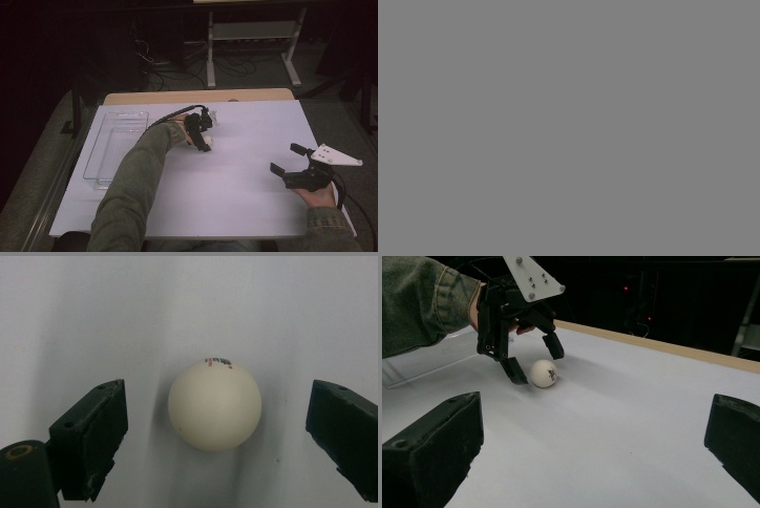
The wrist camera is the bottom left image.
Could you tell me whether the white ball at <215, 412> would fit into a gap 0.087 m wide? yes
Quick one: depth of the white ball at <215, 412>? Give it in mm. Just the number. 90
